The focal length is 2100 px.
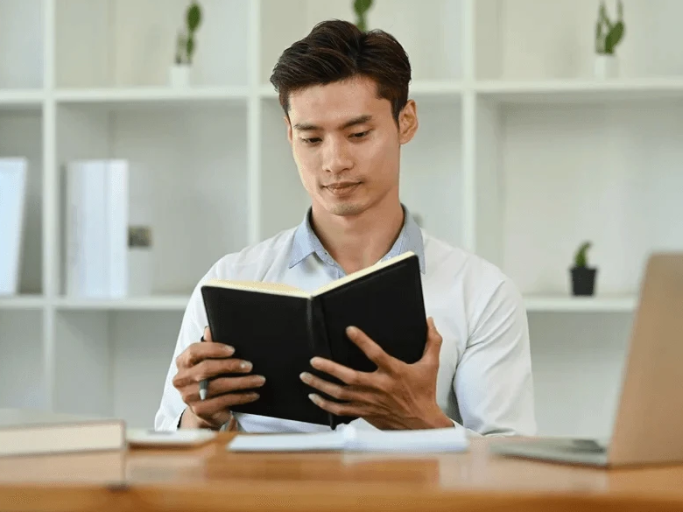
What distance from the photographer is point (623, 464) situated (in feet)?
7.42

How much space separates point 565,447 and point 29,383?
13.4 ft

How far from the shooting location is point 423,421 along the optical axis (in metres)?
3.24

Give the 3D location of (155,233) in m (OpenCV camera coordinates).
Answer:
(-0.56, -0.07, 6.30)

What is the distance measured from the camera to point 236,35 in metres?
6.18

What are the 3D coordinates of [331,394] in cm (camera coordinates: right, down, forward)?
(-1, 20, 311)

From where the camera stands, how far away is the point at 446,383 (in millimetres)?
3954

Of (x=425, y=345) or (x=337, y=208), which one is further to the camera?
(x=337, y=208)

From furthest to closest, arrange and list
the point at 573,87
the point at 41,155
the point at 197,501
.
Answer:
the point at 41,155
the point at 573,87
the point at 197,501

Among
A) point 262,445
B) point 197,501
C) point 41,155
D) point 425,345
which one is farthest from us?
point 41,155

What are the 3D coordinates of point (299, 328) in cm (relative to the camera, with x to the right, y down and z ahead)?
(-6, 11, 309)

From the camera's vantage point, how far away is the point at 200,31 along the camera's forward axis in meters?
6.23

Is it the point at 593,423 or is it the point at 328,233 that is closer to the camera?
the point at 328,233

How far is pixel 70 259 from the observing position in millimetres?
5698

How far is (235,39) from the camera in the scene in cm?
619

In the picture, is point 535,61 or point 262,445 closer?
point 262,445

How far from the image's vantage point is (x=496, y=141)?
5.84 metres

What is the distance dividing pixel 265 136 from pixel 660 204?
1118mm

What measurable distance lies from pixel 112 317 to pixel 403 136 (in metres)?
2.31

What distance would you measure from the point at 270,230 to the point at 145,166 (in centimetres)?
86

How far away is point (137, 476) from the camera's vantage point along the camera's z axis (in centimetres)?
216

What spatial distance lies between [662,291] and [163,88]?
3.50 metres

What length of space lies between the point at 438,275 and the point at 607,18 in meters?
1.72
